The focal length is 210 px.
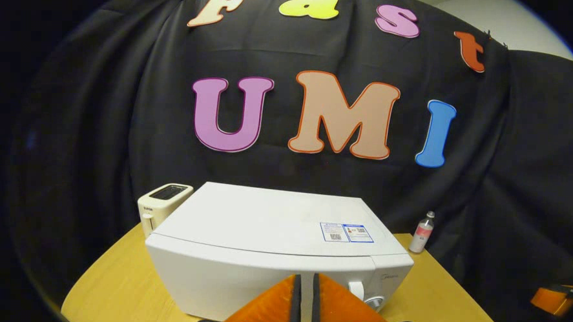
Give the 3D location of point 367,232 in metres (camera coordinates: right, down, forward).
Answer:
(0.134, 0.134, 0.304)

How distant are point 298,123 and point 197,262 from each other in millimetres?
549

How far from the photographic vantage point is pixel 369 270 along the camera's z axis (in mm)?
214

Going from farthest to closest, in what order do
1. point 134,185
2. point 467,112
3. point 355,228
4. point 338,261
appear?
point 134,185
point 467,112
point 355,228
point 338,261

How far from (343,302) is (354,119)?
627 mm

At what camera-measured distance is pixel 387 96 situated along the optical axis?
2.005 ft

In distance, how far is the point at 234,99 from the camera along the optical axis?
0.685 metres

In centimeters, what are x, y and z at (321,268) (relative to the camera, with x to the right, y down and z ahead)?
(4.0, 14.7, 21.5)

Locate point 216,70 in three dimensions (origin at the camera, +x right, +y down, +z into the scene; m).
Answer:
(-0.268, -0.387, 0.674)

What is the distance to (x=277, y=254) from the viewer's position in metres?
0.237

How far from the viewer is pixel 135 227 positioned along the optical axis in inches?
22.61

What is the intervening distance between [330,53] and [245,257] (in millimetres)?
701

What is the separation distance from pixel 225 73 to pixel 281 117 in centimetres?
29.1

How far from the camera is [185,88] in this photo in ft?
2.304

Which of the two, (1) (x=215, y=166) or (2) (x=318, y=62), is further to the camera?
(1) (x=215, y=166)

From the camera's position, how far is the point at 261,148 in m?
0.696

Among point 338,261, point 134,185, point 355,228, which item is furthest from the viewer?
point 134,185

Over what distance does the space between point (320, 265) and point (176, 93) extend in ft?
2.702

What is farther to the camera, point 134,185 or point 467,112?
point 134,185

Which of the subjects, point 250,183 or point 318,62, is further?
point 250,183

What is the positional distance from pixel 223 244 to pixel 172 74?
2.627 ft

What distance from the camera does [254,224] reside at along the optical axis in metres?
0.307

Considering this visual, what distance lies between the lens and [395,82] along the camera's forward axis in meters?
0.603
